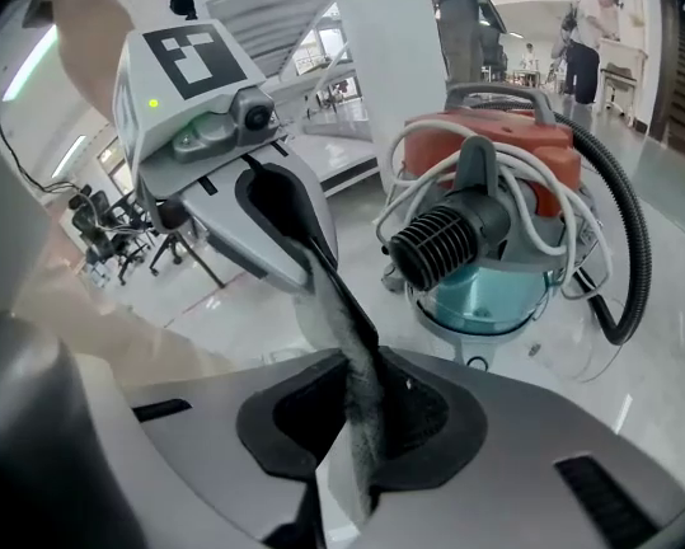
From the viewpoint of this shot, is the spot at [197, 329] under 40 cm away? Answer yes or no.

No

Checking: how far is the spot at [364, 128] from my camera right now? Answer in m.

0.955 m

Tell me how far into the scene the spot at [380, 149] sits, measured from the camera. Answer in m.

0.691 m

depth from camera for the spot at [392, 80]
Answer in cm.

41.4 cm

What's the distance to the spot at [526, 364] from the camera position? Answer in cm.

28.1 cm

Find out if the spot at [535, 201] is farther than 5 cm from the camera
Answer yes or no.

Yes

